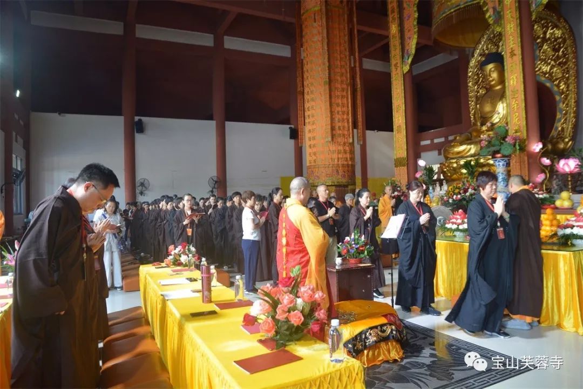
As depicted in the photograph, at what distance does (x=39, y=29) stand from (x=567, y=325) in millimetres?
13467

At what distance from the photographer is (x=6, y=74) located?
26.7ft

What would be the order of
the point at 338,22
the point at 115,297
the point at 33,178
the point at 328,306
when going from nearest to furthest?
the point at 328,306 → the point at 115,297 → the point at 338,22 → the point at 33,178

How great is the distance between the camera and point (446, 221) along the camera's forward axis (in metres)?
5.37

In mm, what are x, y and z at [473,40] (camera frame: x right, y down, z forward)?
(4769, -4034, 10203)

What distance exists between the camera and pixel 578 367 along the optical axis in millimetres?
2898

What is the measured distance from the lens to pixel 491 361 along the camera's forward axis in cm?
305

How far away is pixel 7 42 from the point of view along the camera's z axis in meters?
8.44

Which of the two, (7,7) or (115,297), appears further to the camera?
(7,7)

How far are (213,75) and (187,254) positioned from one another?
9468 mm

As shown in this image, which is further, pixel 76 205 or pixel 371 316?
pixel 371 316

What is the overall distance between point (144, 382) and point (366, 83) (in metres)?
15.6

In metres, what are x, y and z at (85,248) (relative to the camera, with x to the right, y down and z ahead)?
(-1.14, 0.30, 2.16)

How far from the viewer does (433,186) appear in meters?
9.12

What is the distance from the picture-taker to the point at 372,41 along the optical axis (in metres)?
14.1

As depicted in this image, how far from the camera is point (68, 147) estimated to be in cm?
1097

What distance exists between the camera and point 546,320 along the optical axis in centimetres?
392

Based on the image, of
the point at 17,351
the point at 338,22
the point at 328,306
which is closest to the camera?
the point at 17,351

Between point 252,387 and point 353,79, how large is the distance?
7386 millimetres

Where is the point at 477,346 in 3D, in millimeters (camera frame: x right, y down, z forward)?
(1608, 1314, 3371)

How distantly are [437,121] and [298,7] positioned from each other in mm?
10359

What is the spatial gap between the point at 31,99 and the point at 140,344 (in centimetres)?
1228

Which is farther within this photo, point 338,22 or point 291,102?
point 291,102
